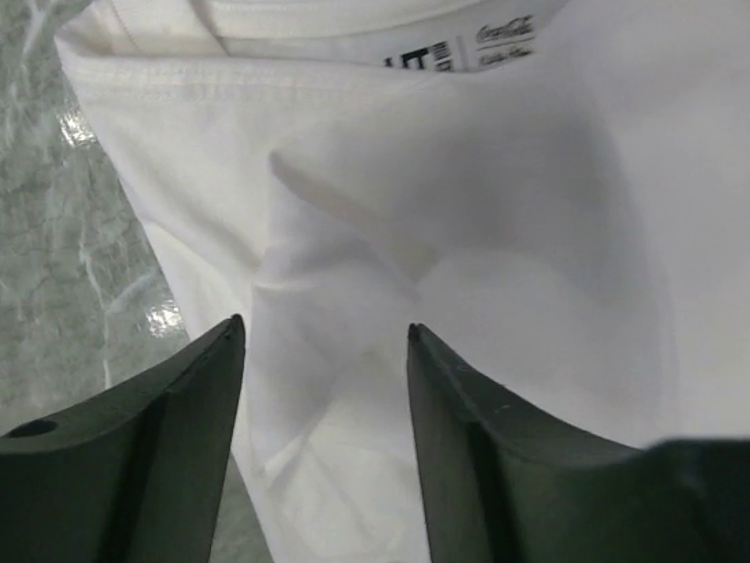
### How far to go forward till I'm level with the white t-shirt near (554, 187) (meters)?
0.058 meters.

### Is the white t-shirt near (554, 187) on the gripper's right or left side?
Right.

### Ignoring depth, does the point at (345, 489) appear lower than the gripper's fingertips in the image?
Yes.

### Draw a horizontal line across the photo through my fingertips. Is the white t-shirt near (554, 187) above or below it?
Above.

